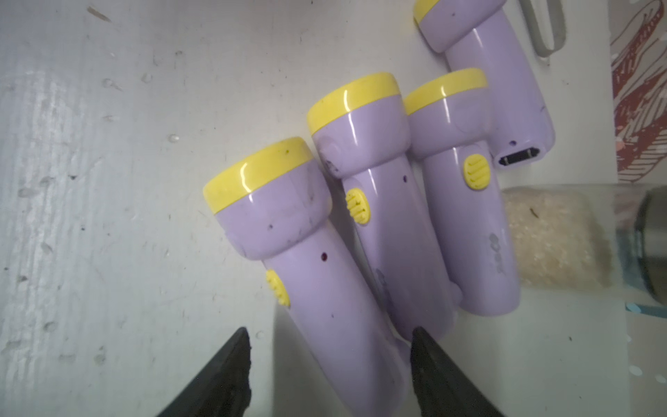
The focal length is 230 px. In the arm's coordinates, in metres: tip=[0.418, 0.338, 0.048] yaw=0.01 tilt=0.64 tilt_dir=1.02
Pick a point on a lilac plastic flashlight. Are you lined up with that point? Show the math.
Lilac plastic flashlight: pixel (448, 107)
Spot straight below the gripper: (333, 339)
Offset right in the picture ≈ 0.055 m
Offset up in the picture ≈ 0.096 m
Picture right, in the arm's axes = (cos(yaw), sin(yaw)) = (cos(0.01), sin(0.01)) = (1.000, 0.010)
Picture up, in the arm's axes = (-sin(yaw), cos(yaw)) = (-0.010, 1.000)
Move = offset right × picture right + offset up × picture up = 0.055 × (1.000, 0.010) + 0.096 × (-0.010, 1.000) = (0.054, 0.097) m
Goal = tip + move = (0.418, 0.338) + (0.054, 0.097) = (0.472, 0.435) m
Distance to move = √(0.054² + 0.097²) = 0.111 m
Lined up (within 0.02 m)? 0.111 ≥ 0.02, so no
